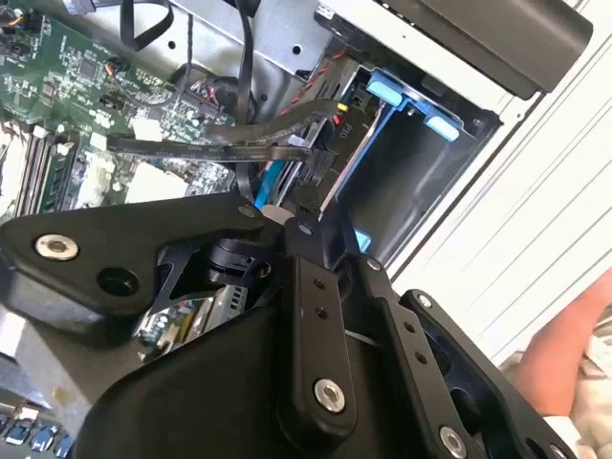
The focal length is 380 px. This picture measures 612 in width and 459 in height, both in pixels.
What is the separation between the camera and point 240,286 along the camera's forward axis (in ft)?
0.36

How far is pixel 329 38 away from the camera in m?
0.21

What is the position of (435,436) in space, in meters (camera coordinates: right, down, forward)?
(0.022, 0.036, 0.064)

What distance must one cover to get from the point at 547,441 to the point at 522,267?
371 mm

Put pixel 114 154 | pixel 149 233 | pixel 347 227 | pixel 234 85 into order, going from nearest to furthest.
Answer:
pixel 149 233 < pixel 347 227 < pixel 234 85 < pixel 114 154

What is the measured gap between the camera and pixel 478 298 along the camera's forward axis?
0.42m

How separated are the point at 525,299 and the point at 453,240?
122 millimetres

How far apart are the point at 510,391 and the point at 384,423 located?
0.04 meters

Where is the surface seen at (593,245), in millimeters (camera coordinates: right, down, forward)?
(300, 17, 389)

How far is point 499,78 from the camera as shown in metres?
0.15

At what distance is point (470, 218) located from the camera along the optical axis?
37.7 centimetres

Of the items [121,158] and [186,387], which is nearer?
[186,387]

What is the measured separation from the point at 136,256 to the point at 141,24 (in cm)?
28.7

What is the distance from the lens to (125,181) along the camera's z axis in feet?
1.11

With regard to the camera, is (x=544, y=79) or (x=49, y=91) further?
(x=49, y=91)

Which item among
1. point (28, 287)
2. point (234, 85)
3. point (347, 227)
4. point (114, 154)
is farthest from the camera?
point (114, 154)

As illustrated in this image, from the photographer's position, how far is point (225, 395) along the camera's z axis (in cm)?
6.3

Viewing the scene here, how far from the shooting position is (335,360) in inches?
2.82

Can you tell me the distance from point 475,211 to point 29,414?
0.45 meters

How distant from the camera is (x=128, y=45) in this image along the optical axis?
0.23m

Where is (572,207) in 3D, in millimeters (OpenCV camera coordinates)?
(263, -21, 369)

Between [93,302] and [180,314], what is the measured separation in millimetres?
363

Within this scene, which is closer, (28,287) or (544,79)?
(28,287)
